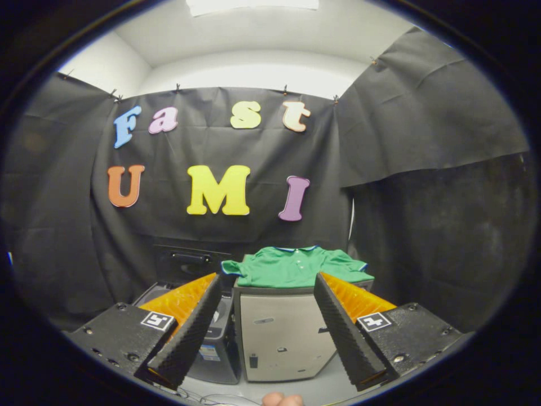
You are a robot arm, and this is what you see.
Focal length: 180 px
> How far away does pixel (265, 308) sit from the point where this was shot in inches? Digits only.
15.2
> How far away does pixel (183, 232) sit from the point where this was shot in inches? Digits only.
38.6
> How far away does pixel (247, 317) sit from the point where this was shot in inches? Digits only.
15.0
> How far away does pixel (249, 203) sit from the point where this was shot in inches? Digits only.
40.9
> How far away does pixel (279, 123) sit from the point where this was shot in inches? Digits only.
42.2
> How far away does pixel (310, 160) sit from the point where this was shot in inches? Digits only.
42.7
